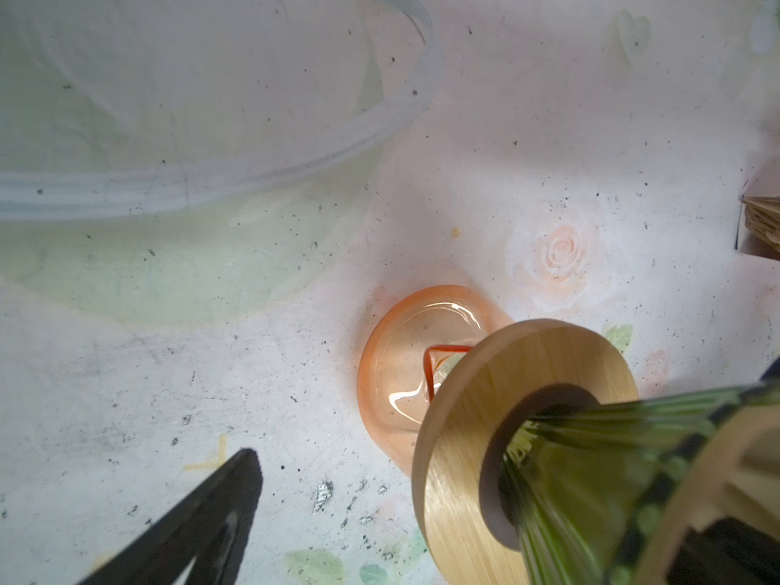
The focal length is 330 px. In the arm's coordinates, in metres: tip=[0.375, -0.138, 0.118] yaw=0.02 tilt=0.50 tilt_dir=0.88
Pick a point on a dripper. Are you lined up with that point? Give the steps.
Dripper: at (597, 457)
Where the gripper would land: (358, 359)
Offset right in the picture ≈ 0.034 m
Offset up in the picture ≈ 0.013 m, after correcting for the viewing angle (in raw pixels, the point is below the landing spot)
Picture right, in the arm's axes = (cos(yaw), sin(yaw)) = (cos(0.02), sin(0.02)) = (1.000, 0.020)
Picture up, in the arm's axes = (-sin(yaw), cos(yaw)) = (-0.020, 1.000)
Move = offset right * picture right + offset up * picture up = 0.034 * (1.000, 0.020) + 0.013 * (-0.020, 1.000) = (0.034, 0.014) m
Target = tip + move = (0.375, -0.138) + (0.034, 0.014) = (0.409, -0.124) m
Distance to move = sqrt(0.034^2 + 0.014^2) = 0.037 m
Lined up (within 0.02 m)? 0.037 >= 0.02, so no
